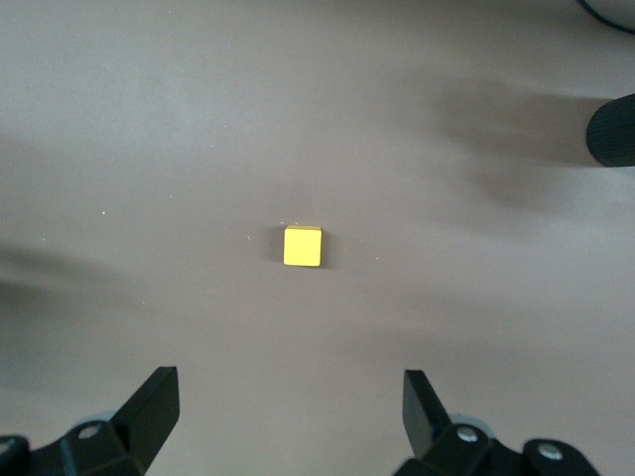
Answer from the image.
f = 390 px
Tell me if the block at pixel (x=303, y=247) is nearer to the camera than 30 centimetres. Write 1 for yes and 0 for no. 0
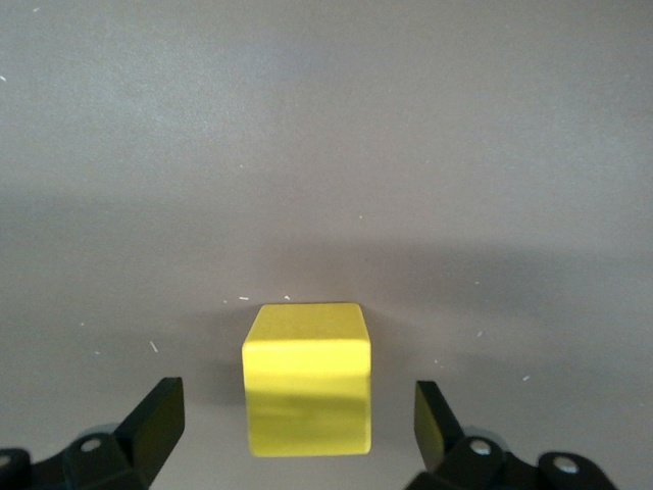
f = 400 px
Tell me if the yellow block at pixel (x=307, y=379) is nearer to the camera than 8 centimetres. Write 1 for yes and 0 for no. 0
